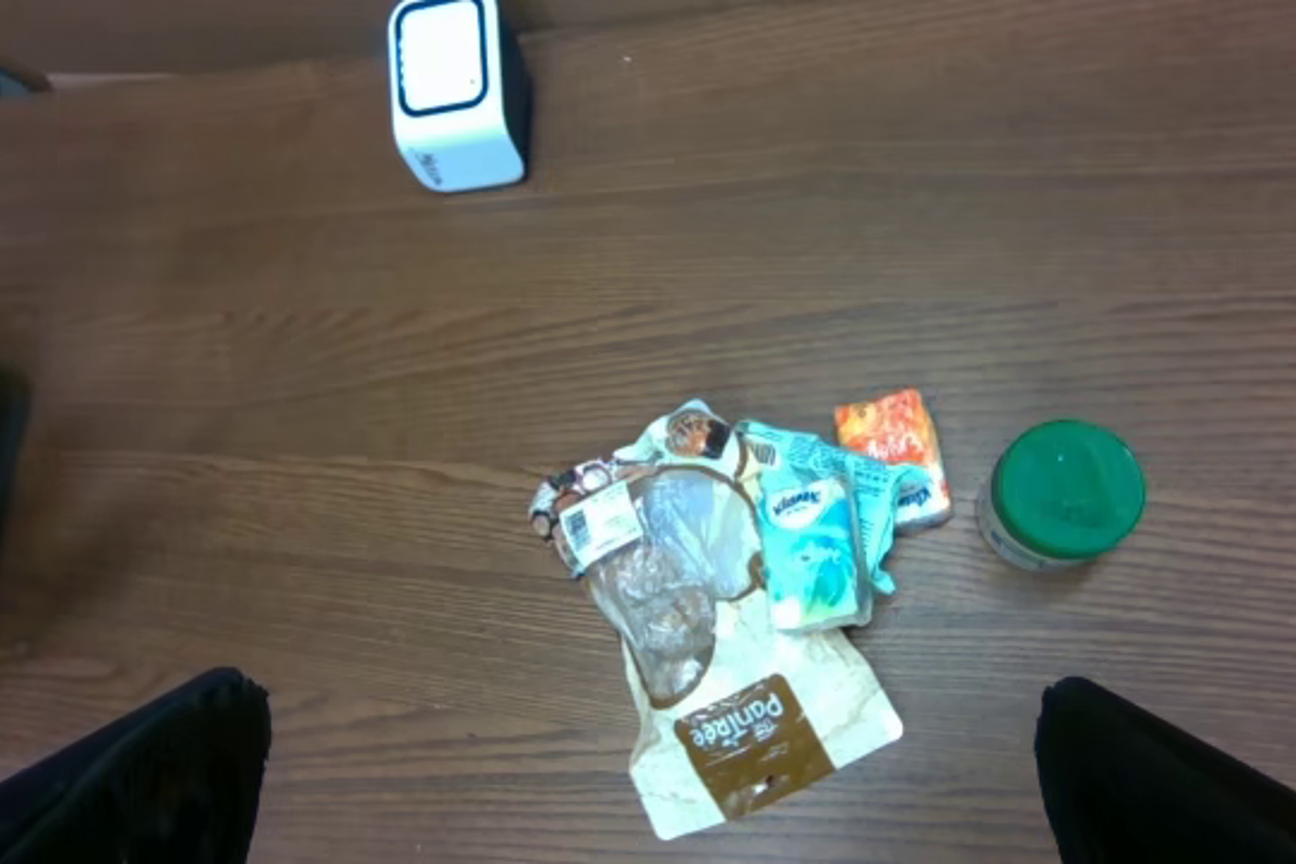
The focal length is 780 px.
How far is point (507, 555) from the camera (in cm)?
52.0
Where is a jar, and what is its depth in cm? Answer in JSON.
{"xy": [1062, 502], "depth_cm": 36.6}
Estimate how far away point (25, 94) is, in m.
0.810
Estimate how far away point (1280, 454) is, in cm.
42.2
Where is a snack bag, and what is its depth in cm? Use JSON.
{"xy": [757, 697], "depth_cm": 41.9}
